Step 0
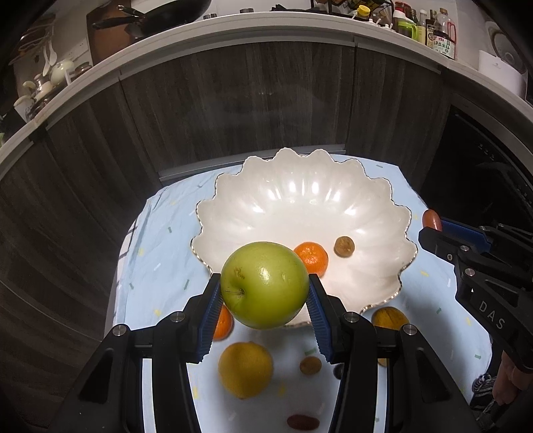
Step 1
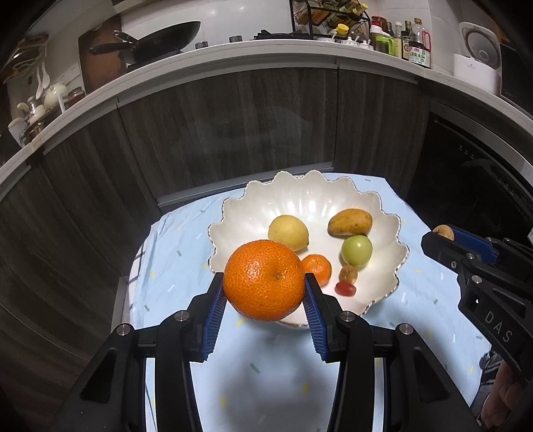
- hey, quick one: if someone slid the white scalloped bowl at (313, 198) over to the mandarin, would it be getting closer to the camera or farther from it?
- closer
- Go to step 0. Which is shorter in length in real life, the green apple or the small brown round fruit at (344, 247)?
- the small brown round fruit
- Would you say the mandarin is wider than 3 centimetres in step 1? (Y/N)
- Y
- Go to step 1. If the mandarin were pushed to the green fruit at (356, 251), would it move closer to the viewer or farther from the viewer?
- farther
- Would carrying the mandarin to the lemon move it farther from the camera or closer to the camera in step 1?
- farther
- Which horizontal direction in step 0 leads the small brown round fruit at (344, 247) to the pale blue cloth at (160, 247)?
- left
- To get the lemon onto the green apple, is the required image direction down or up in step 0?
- up
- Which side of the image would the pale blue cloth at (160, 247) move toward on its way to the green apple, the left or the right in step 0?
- right
